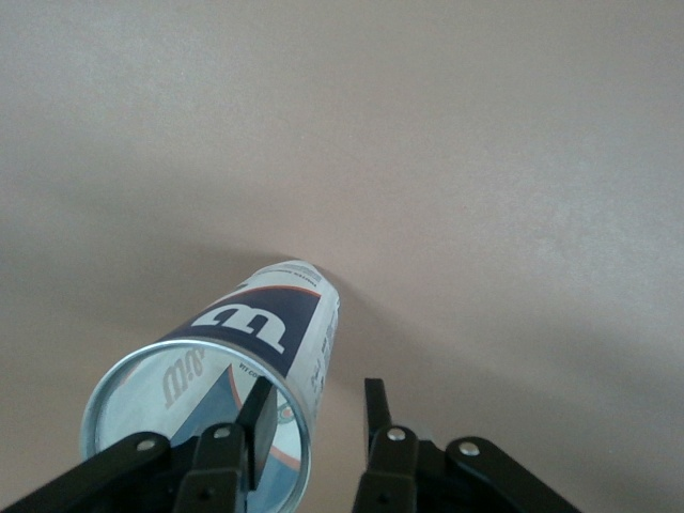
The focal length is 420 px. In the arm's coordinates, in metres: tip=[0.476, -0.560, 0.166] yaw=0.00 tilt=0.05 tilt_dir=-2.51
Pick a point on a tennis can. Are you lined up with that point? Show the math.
Tennis can: at (257, 332)
Spot straight below the gripper: (319, 417)
Gap right in the picture ≈ -0.020 m
Gap up in the picture ≈ 0.038 m
Picture right, in the arm's axes = (cos(yaw), sin(yaw)) = (cos(0.00), sin(0.00)) = (1.000, 0.000)
Picture up, in the arm's axes = (-sin(yaw), cos(yaw)) = (0.000, 1.000)
Move = gap right · picture right + gap up · picture up = -0.020 · (1.000, 0.000) + 0.038 · (0.000, 1.000) = (-0.020, 0.038) m
New position = tip + move = (0.476, -0.560) + (-0.020, 0.038) = (0.456, -0.522) m
Length of the move = √((-0.020)² + 0.038²) = 0.043 m
Lined up (within 0.02 m)? 0.043 ≥ 0.02, so no
